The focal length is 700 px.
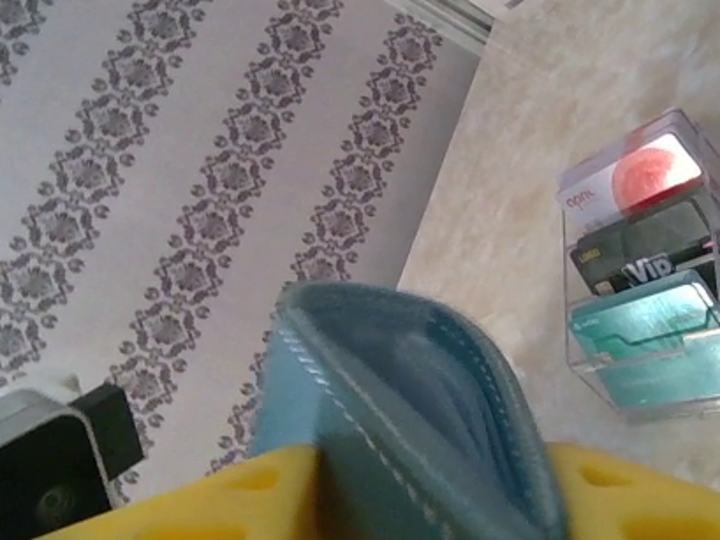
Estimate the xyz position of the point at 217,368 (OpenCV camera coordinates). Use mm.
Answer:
(-152, 105, 773)

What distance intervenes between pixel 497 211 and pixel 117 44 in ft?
1.458

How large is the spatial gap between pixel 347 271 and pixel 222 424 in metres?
0.216

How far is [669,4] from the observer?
47.8cm

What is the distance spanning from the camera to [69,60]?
2.395 feet

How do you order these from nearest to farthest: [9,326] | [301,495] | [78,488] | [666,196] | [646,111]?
[301,495]
[78,488]
[666,196]
[646,111]
[9,326]

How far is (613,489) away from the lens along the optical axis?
0.075m

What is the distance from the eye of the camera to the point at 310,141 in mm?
809

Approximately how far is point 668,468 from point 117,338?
570 millimetres

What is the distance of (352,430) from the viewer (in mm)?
84

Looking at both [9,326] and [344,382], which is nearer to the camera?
[344,382]

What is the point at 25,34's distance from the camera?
0.717 meters

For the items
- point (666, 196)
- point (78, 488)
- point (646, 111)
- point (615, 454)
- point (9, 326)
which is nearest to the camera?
point (78, 488)

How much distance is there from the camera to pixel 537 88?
631 millimetres

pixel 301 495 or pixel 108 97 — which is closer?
pixel 301 495

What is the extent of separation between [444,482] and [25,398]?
14.2 centimetres

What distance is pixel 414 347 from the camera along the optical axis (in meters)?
0.098

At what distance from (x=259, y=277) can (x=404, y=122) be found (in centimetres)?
25.7

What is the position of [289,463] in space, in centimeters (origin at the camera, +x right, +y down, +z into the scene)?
(-0.8, 2.3, 8.6)

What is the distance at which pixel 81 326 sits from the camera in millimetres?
732

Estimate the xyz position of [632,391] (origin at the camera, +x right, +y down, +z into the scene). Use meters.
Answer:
(0.141, 0.063, 0.351)

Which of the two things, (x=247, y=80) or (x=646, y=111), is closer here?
(x=646, y=111)

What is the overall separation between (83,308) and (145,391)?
105 mm
